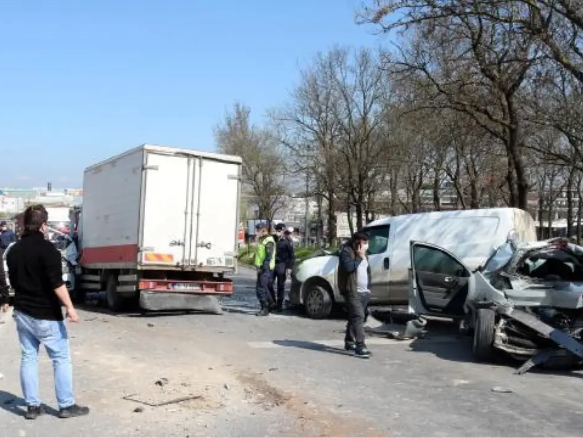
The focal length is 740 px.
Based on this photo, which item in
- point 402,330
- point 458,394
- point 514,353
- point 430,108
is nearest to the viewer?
point 458,394

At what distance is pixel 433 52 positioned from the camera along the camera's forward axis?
19.8m

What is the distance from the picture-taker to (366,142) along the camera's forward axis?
1385 inches

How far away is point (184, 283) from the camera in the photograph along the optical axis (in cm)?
1483

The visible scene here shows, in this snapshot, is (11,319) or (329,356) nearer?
(329,356)

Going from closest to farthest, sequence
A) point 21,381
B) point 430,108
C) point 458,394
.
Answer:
point 21,381, point 458,394, point 430,108

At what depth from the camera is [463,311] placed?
38.2 feet

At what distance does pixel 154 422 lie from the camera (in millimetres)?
6297

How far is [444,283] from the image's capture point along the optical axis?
39.5ft

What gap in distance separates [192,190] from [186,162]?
58cm

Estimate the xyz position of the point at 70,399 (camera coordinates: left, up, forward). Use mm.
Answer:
(1928, -1574, 6404)

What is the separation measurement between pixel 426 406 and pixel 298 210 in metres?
59.5

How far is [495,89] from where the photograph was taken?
60.4 feet

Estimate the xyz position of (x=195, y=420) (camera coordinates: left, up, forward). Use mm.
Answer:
(833, -1738, 6397)

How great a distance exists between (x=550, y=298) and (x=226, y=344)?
4.65 meters

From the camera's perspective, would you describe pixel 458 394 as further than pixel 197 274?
No

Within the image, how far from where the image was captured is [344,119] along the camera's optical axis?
3628 cm

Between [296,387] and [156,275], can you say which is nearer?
[296,387]

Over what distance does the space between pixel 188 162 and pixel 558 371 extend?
8137mm

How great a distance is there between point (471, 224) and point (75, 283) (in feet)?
31.4

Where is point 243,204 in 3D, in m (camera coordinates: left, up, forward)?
(3.86, 1.20, 59.85)

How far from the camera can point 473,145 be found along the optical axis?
26.3m

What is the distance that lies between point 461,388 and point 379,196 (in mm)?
31033
